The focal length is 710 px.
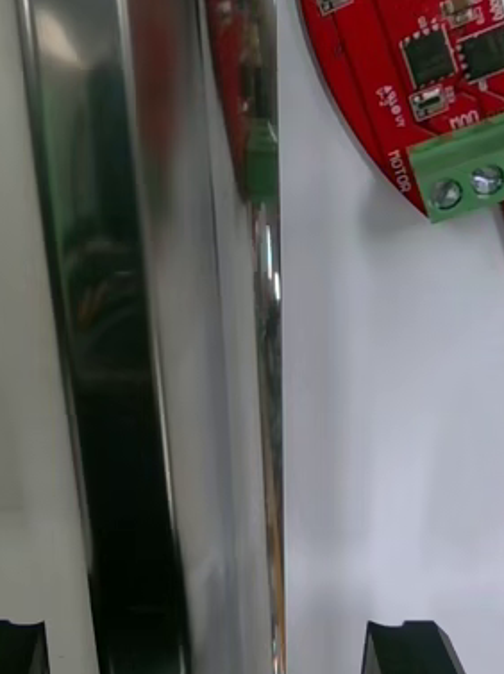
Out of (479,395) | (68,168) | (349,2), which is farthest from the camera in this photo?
(479,395)

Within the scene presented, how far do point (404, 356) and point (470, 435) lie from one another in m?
0.017

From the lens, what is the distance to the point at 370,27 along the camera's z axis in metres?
0.091

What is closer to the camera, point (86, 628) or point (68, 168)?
point (68, 168)

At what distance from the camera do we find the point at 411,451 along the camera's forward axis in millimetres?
113

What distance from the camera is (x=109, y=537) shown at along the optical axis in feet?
0.255

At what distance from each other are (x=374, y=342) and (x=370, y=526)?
0.031 m

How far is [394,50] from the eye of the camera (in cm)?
9.1

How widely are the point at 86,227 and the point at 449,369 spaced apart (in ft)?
0.205

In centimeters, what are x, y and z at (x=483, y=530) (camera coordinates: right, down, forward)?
(3.7, 3.1, 11.7)

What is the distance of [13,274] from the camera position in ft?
0.337

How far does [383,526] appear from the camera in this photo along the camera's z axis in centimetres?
11.7

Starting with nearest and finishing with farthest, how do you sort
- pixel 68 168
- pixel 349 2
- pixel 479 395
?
pixel 68 168 < pixel 349 2 < pixel 479 395

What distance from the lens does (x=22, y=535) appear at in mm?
117

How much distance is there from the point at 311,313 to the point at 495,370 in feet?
0.096

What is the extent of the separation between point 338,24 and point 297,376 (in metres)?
0.050

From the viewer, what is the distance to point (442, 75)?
9.2 cm

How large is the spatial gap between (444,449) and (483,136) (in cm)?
4.9

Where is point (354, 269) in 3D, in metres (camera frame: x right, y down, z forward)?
(0.015, -0.010, 0.103)

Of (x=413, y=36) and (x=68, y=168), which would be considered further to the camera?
(x=413, y=36)

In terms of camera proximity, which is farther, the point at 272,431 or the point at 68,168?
the point at 272,431

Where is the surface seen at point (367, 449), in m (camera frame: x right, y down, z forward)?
(0.018, 0.017, 0.112)

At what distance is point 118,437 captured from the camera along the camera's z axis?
7.5 centimetres
